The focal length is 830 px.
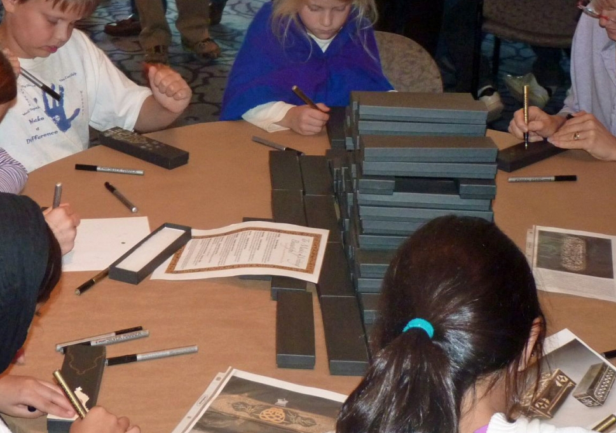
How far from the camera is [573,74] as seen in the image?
2376 mm

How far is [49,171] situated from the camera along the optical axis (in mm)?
1908

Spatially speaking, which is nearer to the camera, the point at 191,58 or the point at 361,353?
the point at 361,353

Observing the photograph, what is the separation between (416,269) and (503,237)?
0.42 ft

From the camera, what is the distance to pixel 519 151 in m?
2.02

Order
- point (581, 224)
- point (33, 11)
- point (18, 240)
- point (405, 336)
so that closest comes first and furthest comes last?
point (405, 336)
point (18, 240)
point (581, 224)
point (33, 11)

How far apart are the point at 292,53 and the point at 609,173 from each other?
948mm

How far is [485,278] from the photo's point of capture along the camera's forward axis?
0.95 m

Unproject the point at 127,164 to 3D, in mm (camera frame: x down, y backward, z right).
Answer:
(-119, -1948, -417)

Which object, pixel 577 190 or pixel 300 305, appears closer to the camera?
pixel 300 305

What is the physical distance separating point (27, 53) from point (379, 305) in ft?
4.90

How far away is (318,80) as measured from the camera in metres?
2.44

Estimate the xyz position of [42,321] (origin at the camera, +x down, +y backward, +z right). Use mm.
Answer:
(177, -1433, -448)

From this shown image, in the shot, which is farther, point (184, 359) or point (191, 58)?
point (191, 58)

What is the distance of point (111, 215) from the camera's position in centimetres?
175

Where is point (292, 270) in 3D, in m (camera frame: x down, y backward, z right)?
(0.10, -1.53, -0.03)

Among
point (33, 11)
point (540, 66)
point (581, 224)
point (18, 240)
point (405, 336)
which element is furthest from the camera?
point (540, 66)

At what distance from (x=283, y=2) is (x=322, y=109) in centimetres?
41

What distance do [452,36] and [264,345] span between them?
11.6 feet

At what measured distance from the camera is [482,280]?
942 millimetres

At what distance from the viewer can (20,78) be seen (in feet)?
7.04

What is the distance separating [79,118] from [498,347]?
5.31 feet

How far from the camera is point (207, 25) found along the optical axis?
453 cm
